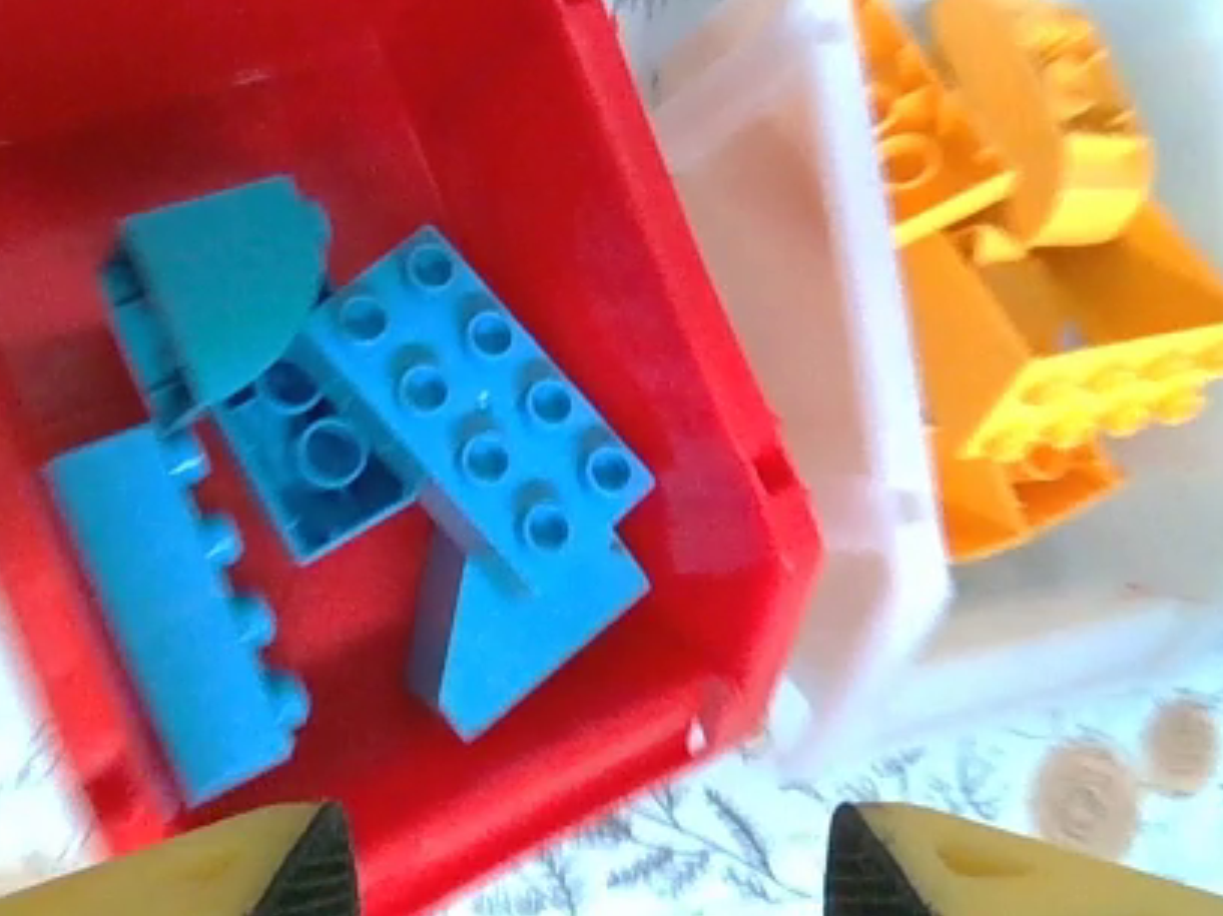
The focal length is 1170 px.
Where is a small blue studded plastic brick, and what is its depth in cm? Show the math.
Location: (416, 352)
Opposite edges: (352, 283), (586, 541)
Size in the image = √((586 - 352)² + (541 - 283)²) = 348 px
Physical size ≈ 6.1 cm
Depth = focal length × physical size / size in the image = 1170 × 6.1 / 348 = 20.5 cm
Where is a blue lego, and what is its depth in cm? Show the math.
Location: (220, 713)
Opposite edges: (111, 436), (255, 774)
Size in the image = √((255 - 111)² + (774 - 436)²) = 367 px
Physical size ≈ 6.3 cm
Depth = focal length × physical size / size in the image = 1170 × 6.3 / 367 = 20.1 cm
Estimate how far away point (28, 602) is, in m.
0.153
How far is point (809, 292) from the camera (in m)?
0.224
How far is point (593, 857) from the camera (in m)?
0.260
